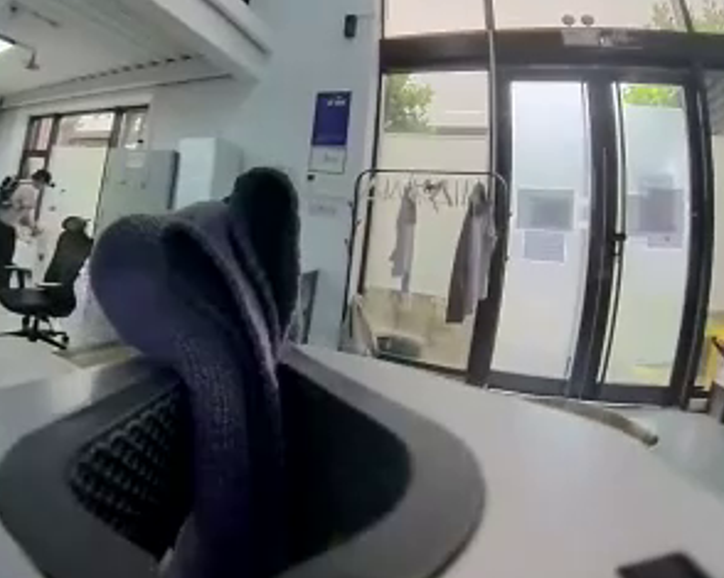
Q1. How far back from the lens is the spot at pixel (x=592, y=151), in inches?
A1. 96.9 in

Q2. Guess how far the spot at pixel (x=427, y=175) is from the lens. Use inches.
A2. 97.7 in

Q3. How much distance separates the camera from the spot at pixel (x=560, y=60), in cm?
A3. 235.8 cm

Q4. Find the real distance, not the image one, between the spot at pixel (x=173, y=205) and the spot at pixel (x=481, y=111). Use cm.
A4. 248.5 cm

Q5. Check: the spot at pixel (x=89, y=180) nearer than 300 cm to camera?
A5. No

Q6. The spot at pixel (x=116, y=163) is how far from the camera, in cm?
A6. 270.3 cm

